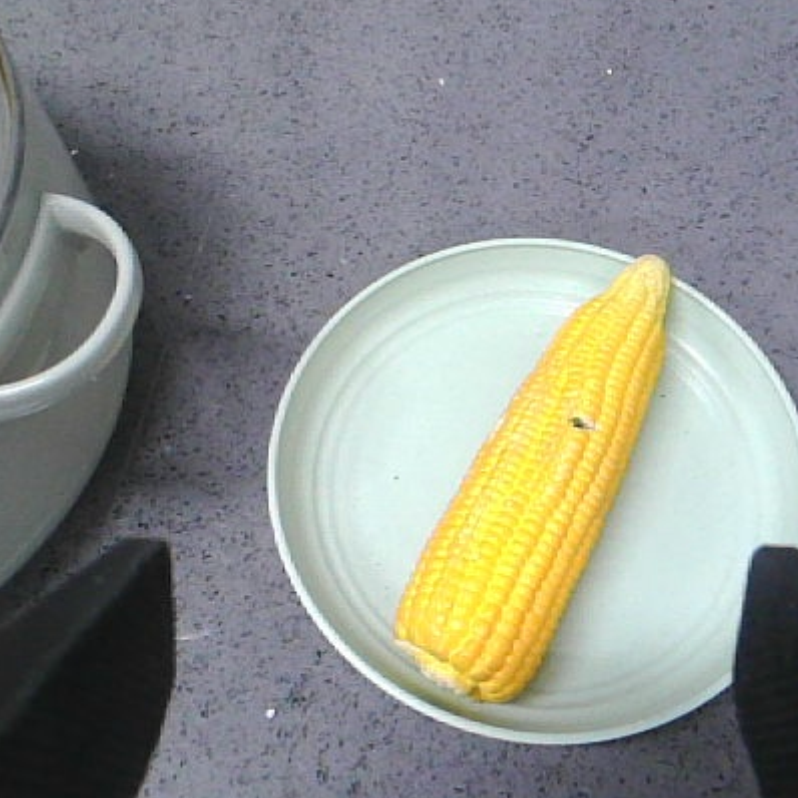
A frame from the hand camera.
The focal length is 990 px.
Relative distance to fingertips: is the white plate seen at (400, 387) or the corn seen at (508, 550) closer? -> the corn
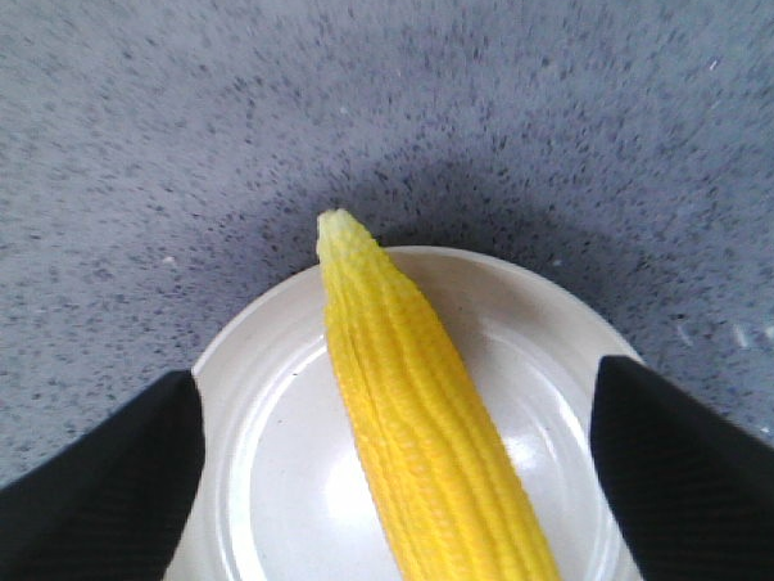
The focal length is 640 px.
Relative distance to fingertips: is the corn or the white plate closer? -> the corn
